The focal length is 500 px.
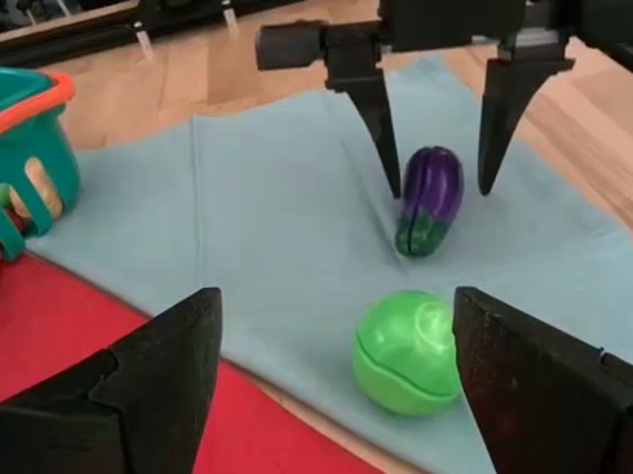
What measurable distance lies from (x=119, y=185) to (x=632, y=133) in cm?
35.8

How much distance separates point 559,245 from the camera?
26.7cm

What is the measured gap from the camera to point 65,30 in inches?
24.47

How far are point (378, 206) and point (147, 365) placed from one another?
253 mm

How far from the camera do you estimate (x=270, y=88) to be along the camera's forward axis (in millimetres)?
450

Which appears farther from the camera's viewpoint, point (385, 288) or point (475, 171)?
point (475, 171)

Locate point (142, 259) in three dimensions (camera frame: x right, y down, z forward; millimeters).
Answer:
(-110, 14, 310)

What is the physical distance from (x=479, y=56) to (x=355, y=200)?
209mm

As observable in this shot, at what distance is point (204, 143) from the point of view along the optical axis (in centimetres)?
39.4

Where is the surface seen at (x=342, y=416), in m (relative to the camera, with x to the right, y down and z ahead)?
(0.011, 0.076, 0.212)

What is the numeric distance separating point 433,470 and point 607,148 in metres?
0.238

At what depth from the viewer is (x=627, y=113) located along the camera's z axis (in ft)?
1.127

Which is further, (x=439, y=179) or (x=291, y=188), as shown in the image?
(x=291, y=188)

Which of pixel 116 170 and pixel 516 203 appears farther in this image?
pixel 116 170

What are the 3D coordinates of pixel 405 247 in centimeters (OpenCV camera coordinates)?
(4.7, 0.5, 26.8)

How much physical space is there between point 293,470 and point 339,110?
0.278m

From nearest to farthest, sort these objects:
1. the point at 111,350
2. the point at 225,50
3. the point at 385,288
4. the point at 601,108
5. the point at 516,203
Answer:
the point at 111,350 → the point at 385,288 → the point at 516,203 → the point at 601,108 → the point at 225,50

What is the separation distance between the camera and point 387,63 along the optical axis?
44.7cm

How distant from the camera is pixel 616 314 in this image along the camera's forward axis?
233mm

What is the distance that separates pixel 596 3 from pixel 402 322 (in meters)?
0.162

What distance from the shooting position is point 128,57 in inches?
22.17

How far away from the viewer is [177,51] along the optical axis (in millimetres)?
550

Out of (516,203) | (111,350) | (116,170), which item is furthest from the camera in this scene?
(116,170)
